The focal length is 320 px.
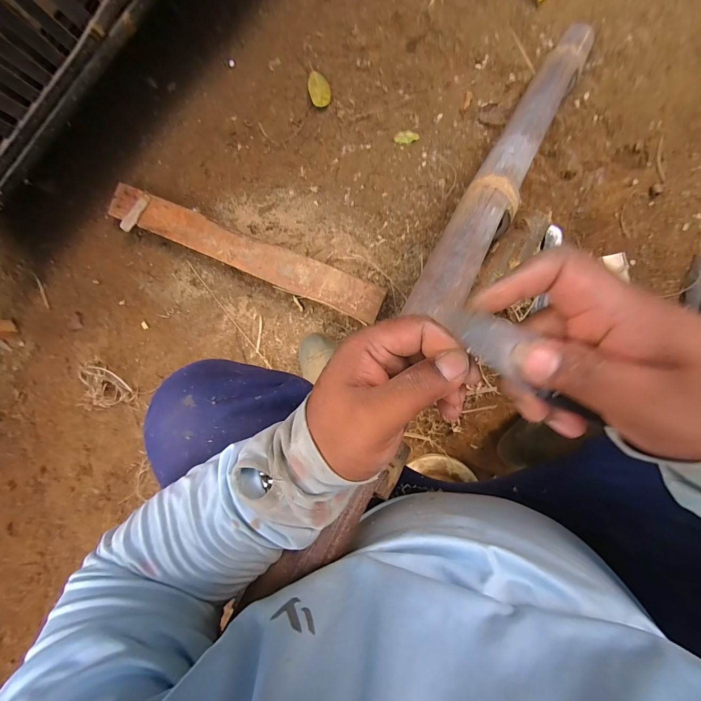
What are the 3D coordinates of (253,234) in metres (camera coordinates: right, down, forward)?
(-0.236, -0.282, 0.772)

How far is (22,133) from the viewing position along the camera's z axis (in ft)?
1.968

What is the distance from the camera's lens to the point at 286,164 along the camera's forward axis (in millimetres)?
766

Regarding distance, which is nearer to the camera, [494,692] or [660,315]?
[660,315]

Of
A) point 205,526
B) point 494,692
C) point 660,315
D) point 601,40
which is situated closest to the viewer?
point 660,315

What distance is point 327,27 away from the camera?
0.753m

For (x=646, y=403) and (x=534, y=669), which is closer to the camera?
(x=646, y=403)

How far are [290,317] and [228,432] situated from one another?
1.633ft

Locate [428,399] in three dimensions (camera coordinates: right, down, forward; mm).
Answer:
(41, 26, 164)

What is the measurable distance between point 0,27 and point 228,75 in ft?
1.356

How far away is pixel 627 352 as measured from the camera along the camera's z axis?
141 millimetres

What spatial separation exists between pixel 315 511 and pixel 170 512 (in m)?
0.121

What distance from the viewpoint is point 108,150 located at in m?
0.847

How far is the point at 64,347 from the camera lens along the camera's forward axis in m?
0.863

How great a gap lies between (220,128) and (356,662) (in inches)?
39.62

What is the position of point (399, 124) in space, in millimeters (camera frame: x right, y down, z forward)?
(110, -512, 719)

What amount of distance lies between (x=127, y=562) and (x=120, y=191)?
0.900 m

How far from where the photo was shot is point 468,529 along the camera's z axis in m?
0.262

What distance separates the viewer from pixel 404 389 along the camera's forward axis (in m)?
0.163

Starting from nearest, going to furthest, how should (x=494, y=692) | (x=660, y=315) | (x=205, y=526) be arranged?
(x=660, y=315), (x=494, y=692), (x=205, y=526)

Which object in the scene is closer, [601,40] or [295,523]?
[295,523]

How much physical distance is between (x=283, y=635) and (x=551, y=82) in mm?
817

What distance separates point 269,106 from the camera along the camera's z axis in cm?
76.4
